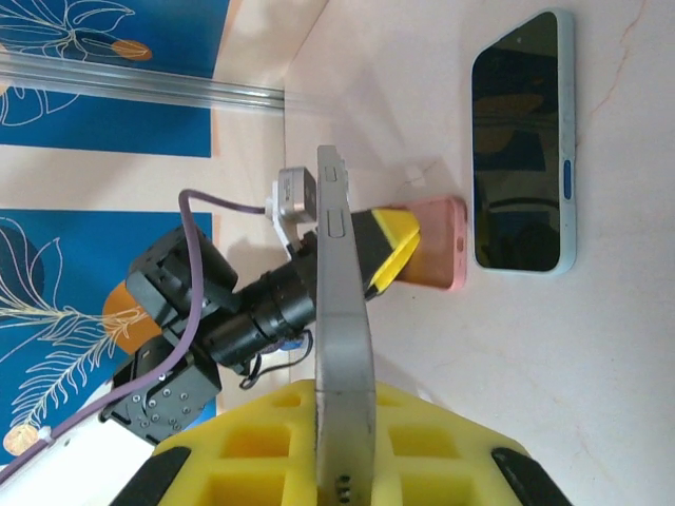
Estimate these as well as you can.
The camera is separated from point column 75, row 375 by 70 cm.
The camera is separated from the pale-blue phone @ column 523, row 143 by 24 cm.
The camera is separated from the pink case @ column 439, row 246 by 33 cm.
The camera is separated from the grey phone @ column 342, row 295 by 7 cm.
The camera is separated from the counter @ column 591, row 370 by 22 cm.
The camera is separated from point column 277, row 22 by 61 cm.
